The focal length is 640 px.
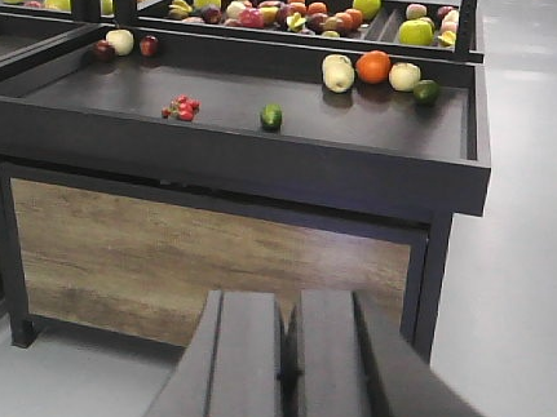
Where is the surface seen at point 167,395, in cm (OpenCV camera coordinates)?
(-1.6, 2.6, 9.3)

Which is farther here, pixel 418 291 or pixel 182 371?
pixel 418 291

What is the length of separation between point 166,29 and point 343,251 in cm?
101.7

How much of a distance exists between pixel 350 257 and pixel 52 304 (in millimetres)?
776

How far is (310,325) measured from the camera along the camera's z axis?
108mm

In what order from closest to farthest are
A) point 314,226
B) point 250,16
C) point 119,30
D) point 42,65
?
point 314,226, point 42,65, point 119,30, point 250,16

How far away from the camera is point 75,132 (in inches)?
50.15

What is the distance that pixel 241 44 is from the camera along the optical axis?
5.912 ft

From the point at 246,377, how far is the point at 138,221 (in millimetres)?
1360

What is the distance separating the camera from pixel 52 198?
4.786 ft

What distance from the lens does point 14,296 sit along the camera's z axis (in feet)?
5.358

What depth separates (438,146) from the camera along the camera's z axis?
4.332 ft

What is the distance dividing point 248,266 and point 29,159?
0.555 m

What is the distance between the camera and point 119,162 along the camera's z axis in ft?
4.248

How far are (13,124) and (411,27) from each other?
3.924ft

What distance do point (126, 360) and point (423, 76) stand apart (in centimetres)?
108.8

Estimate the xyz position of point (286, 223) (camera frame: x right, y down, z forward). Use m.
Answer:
(0.016, 0.032, 1.322)

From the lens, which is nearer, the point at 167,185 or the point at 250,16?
the point at 167,185

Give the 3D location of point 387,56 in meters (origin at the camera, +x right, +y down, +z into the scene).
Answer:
(0.286, -0.402, 1.658)

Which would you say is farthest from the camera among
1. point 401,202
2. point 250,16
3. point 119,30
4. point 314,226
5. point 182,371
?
point 250,16

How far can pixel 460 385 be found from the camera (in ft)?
5.389

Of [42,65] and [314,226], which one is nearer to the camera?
[314,226]

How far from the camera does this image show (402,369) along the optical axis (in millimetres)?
95
